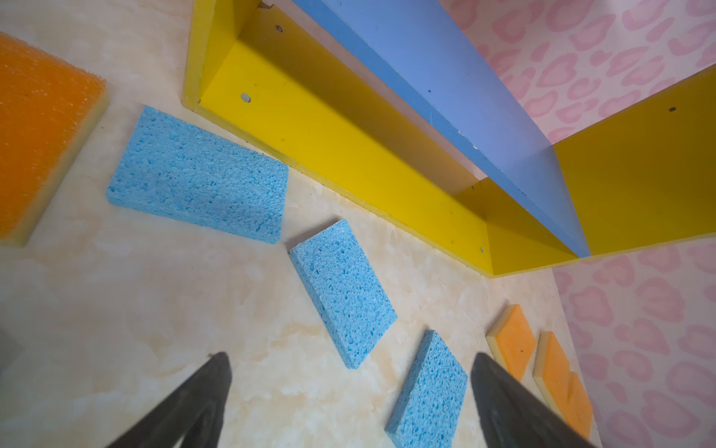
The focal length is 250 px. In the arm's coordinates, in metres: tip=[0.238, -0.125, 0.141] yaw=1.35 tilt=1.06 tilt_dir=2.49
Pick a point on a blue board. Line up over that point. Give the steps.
Blue board: pixel (401, 36)
Spot straight below the gripper: (241, 362)
Gap right in the picture ≈ 0.044 m
Gap up in the picture ≈ 0.218 m
Picture right, in the arm's axes = (cos(yaw), sin(yaw)) = (cos(1.35), sin(1.35)) = (0.219, 0.976)
Picture up, in the arm's axes = (-sin(yaw), cos(yaw)) = (-0.976, 0.219)
Move = gap right × picture right + gap up × picture up = 0.044 × (0.219, 0.976) + 0.218 × (-0.976, 0.219) = (-0.203, 0.091) m
Target = tip + move = (0.238, -0.125) + (-0.203, 0.091) = (0.035, -0.034) m
Distance to move = √((-0.203)² + 0.091²) = 0.222 m
Lined up to begin with (within 0.02 m)? 0.222 ≥ 0.02, so no
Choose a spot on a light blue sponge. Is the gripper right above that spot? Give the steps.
Light blue sponge: pixel (426, 411)
Spot straight below the gripper: (241, 362)
Gap right in the picture ≈ 0.191 m
Gap up in the picture ≈ -0.046 m
Picture right, in the arm's axes = (cos(yaw), sin(yaw)) = (cos(1.35), sin(1.35)) = (0.219, 0.976)
Picture up, in the arm's axes = (-sin(yaw), cos(yaw)) = (-0.976, 0.219)
Move = gap right × picture right + gap up × picture up = 0.191 × (0.219, 0.976) + (-0.046) × (-0.976, 0.219) = (0.087, 0.176) m
Target = tip + move = (0.238, -0.125) + (0.087, 0.176) = (0.325, 0.051) m
Distance to move = √(0.087² + 0.176²) = 0.196 m
Lined up (within 0.02 m)? 0.196 ≥ 0.02, so no
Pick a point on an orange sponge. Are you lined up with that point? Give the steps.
Orange sponge: pixel (511, 338)
Spot straight below the gripper: (241, 362)
Gap right in the picture ≈ 0.402 m
Gap up in the picture ≈ 0.023 m
Picture right, in the arm's axes = (cos(yaw), sin(yaw)) = (cos(1.35), sin(1.35)) = (0.219, 0.976)
Picture up, in the arm's axes = (-sin(yaw), cos(yaw)) = (-0.976, 0.219)
Move = gap right × picture right + gap up × picture up = 0.402 × (0.219, 0.976) + 0.023 × (-0.976, 0.219) = (0.066, 0.397) m
Target = tip + move = (0.238, -0.125) + (0.066, 0.397) = (0.304, 0.272) m
Distance to move = √(0.066² + 0.397²) = 0.402 m
Lined up (within 0.02 m)? 0.402 ≥ 0.02, so no
